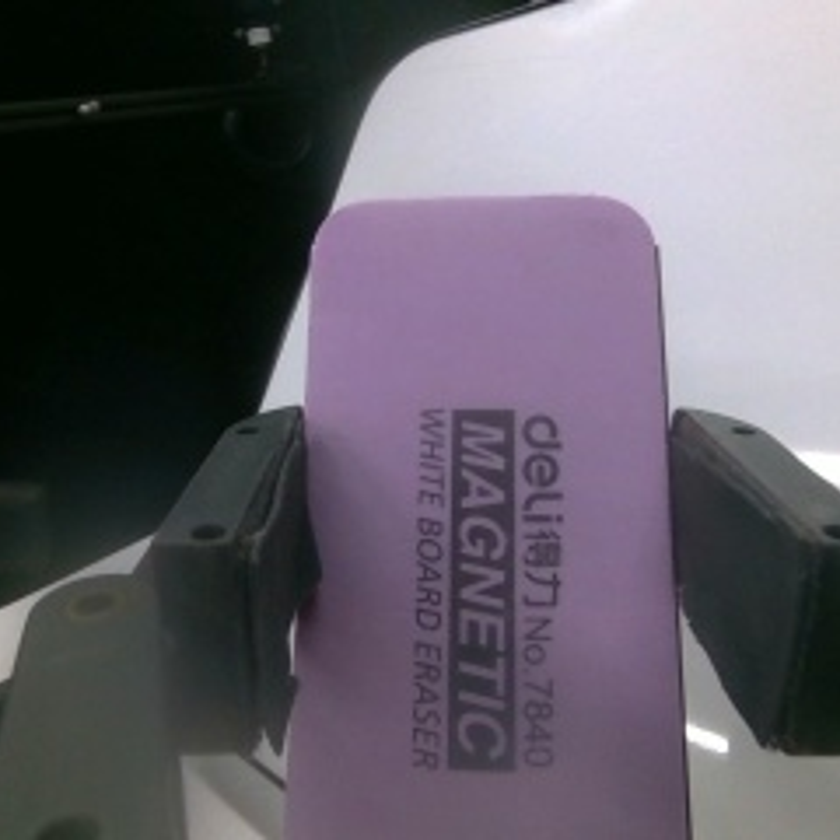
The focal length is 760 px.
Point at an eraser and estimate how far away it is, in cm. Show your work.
Position in the image: (488, 715)
Endpoints: (313, 517), (666, 517)
Apparent span = 666 - 313 = 353 px
True span ≈ 4.3 cm
Depth = focal length × true span / apparent span = 760 × 4.3 / 353 = 9.3 cm
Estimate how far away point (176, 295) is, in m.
1.25
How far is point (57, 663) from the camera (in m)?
0.06
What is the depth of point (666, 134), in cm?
22.8
